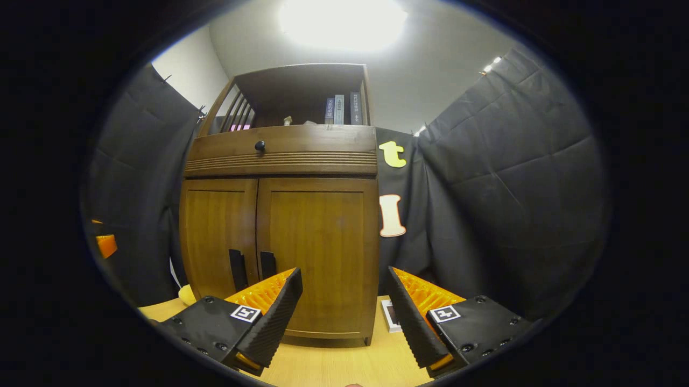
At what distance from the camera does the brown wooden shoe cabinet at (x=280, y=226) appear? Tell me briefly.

About 35.1 centimetres.

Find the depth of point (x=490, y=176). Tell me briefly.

Somewhere near 61.1 centimetres.

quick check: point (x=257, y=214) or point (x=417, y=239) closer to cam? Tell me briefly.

Should be point (x=257, y=214).

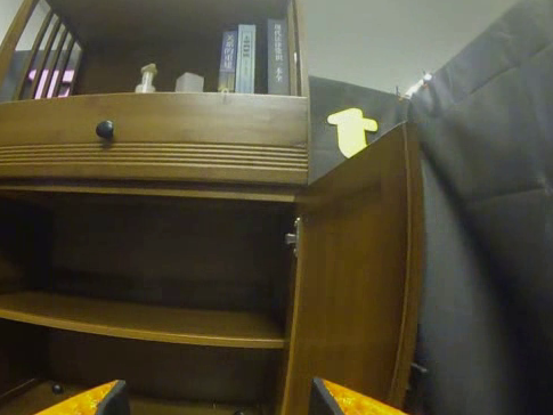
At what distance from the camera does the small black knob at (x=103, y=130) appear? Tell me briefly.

About 44.6 centimetres.

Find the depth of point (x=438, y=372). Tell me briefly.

Somewhere near 96.9 centimetres.

